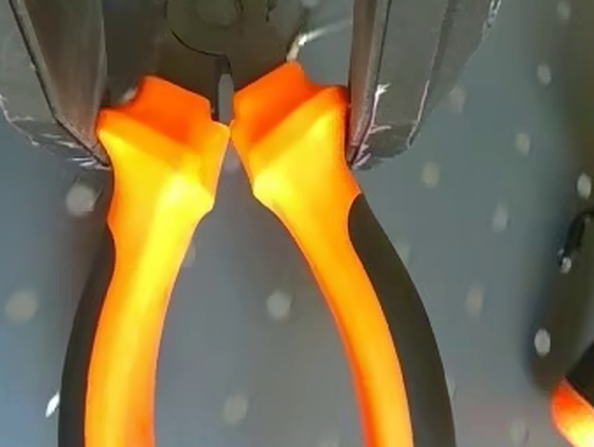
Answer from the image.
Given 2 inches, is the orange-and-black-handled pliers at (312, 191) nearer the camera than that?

No

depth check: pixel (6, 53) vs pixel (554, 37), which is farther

Pixel (554, 37)

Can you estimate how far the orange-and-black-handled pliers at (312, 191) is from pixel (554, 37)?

Approx. 5.4 inches

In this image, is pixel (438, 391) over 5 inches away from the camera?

No

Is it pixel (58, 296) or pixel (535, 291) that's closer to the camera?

Pixel (58, 296)

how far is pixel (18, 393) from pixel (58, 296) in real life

Approx. 0.8 inches

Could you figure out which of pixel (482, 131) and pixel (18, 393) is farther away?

Pixel (482, 131)

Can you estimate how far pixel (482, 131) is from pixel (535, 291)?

Approx. 1.8 inches

